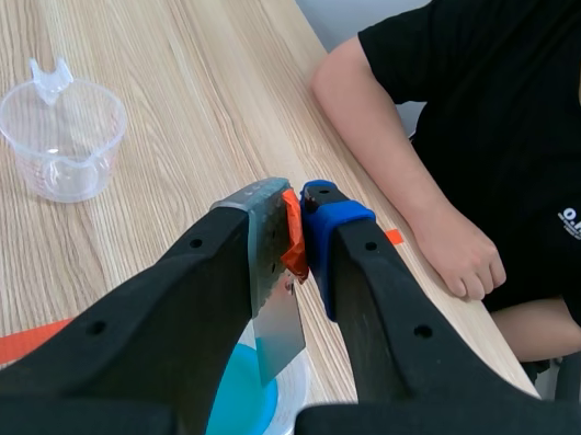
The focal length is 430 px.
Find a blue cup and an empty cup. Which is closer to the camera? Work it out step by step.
Blue cup: pixel (245, 408), depth ≈ 34.5 cm
Empty cup: pixel (63, 139), depth ≈ 43.5 cm
Compare the depths: 34.5 < 43.5
Closer to the camera: blue cup
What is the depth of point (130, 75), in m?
0.521
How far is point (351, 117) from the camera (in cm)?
57.5
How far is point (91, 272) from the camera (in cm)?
37.7
